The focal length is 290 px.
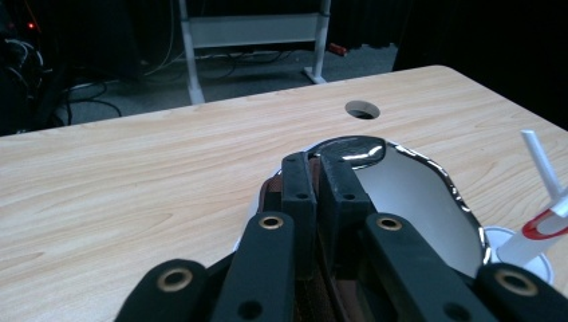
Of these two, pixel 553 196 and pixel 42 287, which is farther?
pixel 42 287

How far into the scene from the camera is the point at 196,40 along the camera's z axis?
4.949ft

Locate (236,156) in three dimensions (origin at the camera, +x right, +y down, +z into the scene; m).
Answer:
(-0.053, -0.006, 0.326)

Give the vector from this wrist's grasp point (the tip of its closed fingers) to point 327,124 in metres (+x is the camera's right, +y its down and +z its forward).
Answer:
(0.048, -0.057, 0.271)

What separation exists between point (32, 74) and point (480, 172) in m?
1.763

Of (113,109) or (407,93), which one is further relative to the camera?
(113,109)

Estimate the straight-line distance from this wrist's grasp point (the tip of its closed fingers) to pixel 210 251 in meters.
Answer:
0.158

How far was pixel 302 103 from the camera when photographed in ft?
1.372

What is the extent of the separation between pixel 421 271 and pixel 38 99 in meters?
1.738

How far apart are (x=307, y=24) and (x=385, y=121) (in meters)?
1.459

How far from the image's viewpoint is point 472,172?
334 mm

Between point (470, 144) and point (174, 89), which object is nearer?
point (470, 144)

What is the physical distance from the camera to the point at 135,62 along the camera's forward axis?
1.326 meters

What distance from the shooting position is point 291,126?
37.4 centimetres

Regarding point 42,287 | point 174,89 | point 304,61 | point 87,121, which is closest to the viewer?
point 42,287

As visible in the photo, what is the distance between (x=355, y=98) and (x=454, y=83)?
7.92 inches

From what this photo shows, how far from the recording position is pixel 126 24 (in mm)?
1214

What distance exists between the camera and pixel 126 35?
1.247 m

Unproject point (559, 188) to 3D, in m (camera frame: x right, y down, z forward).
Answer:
(0.171, 0.017, 0.180)

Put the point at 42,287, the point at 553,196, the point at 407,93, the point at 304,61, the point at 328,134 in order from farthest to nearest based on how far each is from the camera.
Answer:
the point at 304,61, the point at 407,93, the point at 328,134, the point at 42,287, the point at 553,196

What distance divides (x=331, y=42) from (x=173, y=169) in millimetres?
2106

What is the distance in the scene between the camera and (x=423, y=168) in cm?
18.0

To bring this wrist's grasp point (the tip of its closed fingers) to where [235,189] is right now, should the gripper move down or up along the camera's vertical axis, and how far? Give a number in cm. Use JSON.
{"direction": "down", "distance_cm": 2.1}

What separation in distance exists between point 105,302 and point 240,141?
0.202 metres

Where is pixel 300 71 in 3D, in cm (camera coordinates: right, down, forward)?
(11.3, -61.3, 199.3)

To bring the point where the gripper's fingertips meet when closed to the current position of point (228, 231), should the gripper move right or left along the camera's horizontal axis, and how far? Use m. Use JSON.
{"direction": "left", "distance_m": 0.058}

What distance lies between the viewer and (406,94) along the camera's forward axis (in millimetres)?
459
